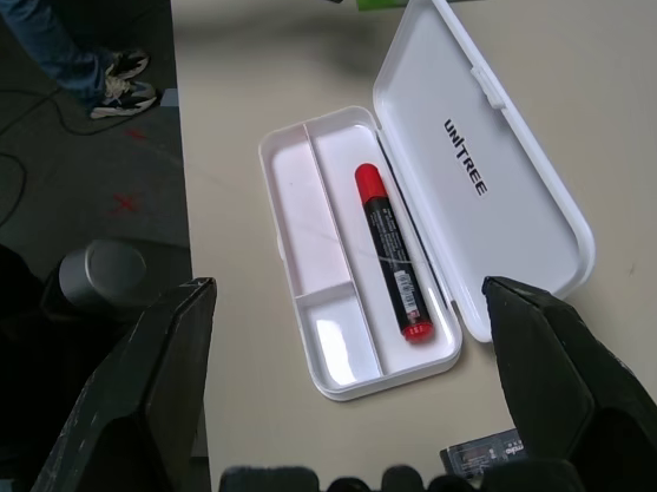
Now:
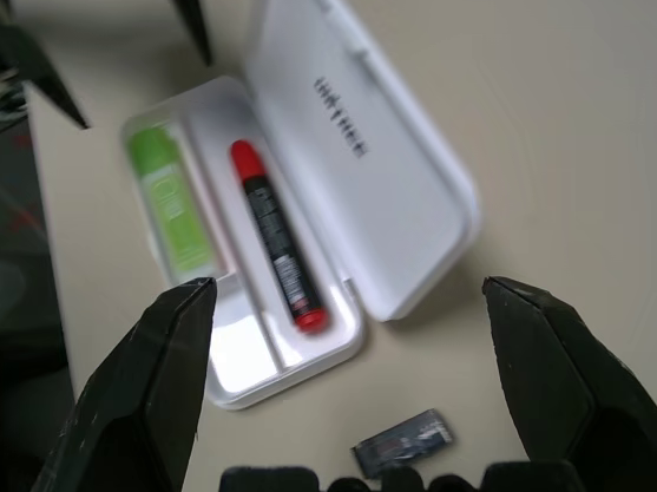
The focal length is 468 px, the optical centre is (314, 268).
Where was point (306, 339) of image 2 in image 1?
[410, 347]
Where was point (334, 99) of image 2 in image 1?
[461, 140]
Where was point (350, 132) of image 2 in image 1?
[474, 171]
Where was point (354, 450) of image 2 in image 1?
[443, 452]
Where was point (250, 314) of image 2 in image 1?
[360, 318]
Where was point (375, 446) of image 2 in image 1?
[464, 452]
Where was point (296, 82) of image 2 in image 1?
[426, 119]
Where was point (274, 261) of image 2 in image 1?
[393, 274]
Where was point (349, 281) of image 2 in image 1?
[454, 302]
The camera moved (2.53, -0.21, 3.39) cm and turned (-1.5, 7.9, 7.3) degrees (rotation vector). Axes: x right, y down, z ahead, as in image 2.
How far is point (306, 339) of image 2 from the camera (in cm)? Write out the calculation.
Match in image 1: (410, 347)
Lens distortion: small
With the camera's turn undone = (410, 347) rotated by (1.5, -7.9, -7.3) degrees = (352, 325)
Shift in x = 352 - 306 = 46 px
Pixels from centre = 352 - 314 = 38 px
Depth = (focal length × move right - pixels from centre × move ahead) / shift = (468 × 2.53 - 38 × 3.39) / 46 = (1184.04 - 128.82) / 46 = 1055.22 / 46 = 22.9 cm
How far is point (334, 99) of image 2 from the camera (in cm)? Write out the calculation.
Match in image 1: (461, 140)
Lens distortion: small
With the camera's turn undone = (461, 140) rotated by (1.5, -7.9, -7.3) degrees = (376, 118)
Shift in x = 376 - 334 = 42 px
Pixels from centre = 376 - 314 = 62 px
Depth = (focal length × move right - pixels from centre × move ahead) / shift = (468 × 2.53 - 62 × 3.39) / 42 = (1184.04 - 210.18) / 42 = 973.86 / 42 = 23.2 cm
